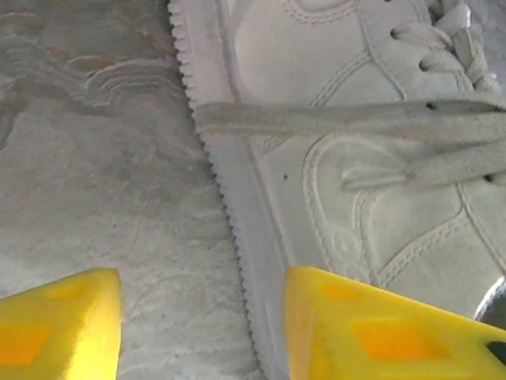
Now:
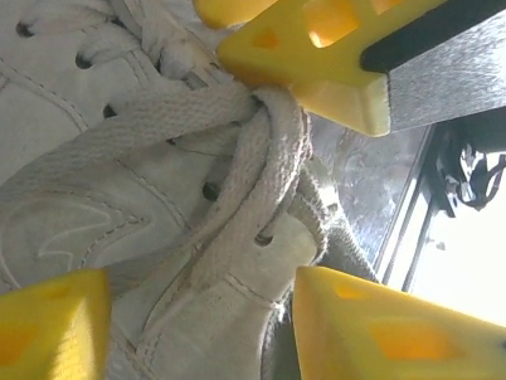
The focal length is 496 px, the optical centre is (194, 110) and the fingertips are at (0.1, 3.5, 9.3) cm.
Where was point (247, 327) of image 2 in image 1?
[482, 281]
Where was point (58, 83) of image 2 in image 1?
[401, 73]
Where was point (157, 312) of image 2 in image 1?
[413, 246]
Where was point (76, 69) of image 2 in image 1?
[417, 69]
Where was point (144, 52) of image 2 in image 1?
[467, 74]
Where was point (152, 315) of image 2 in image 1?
[408, 247]
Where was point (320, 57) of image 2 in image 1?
out of view
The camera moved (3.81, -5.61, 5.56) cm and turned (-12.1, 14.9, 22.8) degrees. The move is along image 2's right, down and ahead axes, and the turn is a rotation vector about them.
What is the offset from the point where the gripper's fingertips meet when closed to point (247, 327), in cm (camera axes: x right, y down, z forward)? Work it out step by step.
In image 1: (482, 281)
Lens distortion: small
With the camera's turn undone = (482, 281) rotated by (12.1, -14.9, -22.8) degrees = (344, 77)
Shift in y = 77 - 327 = -250 px
Pixels from centre = 77 - 110 = -33 px
Depth = (focal length * move down - pixels from centre * move ahead) / shift = (496 * (-5.61) - (-33) * 5.56) / (-250) = (-2782.56 - (-183.48)) / (-250) = -2599.08 / (-250) = 10.4 cm
Right of the camera = (x - centre x) * depth / focal length = (247 - 194) * 10.4 / 496 = 1.1 cm
Down from the camera = (y - centre y) * depth / focal length = (327 - 110) * 10.4 / 496 = 4.6 cm
From the fingertips = (right, down, depth) - fingertips = (1.1, 4.6, 10.4) - (0.1, 3.5, 9.3) = (1.0, 1.1, 1.1) cm
If I closed now, would that point be between the fingertips? maybe
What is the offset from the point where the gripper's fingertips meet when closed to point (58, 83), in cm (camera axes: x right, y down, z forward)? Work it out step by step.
In image 1: (401, 73)
Lens distortion: small
With the camera's turn undone = (401, 73) rotated by (12.1, -14.9, -22.8) degrees = (221, -80)
Shift in x = 221 - 58 = 163 px
Pixels from centre = 221 - 194 = 27 px
Depth = (focal length * move right - pixels from centre * move ahead) / shift = (496 * 3.81 - 27 * 5.56) / 163 = (1889.76 - 150.12) / 163 = 1739.64 / 163 = 10.7 cm
Right of the camera = (x - centre x) * depth / focal length = (58 - 194) * 10.7 / 496 = -2.9 cm
Down from the camera = (y - centre y) * depth / focal length = (83 - 110) * 10.7 / 496 = -0.6 cm
From the fingertips = (right, down, depth) - fingertips = (-2.9, -0.6, 10.7) - (0.1, 3.5, 9.3) = (-3.0, -4.1, 1.4) cm
If I closed now, would that point be between the fingertips? no
